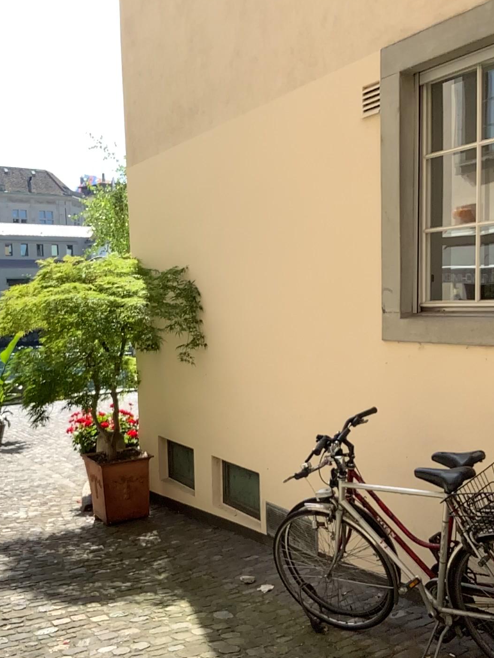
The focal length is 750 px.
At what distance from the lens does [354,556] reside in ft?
14.5

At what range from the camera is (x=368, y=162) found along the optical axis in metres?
4.31

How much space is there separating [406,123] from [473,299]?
3.36ft

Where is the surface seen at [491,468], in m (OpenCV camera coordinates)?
(1.15, 0.66, 3.48)

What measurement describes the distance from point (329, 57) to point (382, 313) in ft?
5.15

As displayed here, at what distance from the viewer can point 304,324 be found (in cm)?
477

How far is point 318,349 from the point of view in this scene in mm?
4657

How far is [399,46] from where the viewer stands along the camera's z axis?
390 centimetres

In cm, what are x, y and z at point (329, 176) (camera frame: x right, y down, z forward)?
(49, -90, 452)

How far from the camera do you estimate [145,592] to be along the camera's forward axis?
4433 mm

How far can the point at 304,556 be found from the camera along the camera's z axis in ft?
14.9

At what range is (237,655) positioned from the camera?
11.3 ft

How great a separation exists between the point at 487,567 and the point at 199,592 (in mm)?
1785

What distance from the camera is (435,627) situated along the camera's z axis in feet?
11.4

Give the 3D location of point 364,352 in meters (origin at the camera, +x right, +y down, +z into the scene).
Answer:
(0.68, 0.14, 4.32)

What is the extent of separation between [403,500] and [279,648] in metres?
1.06
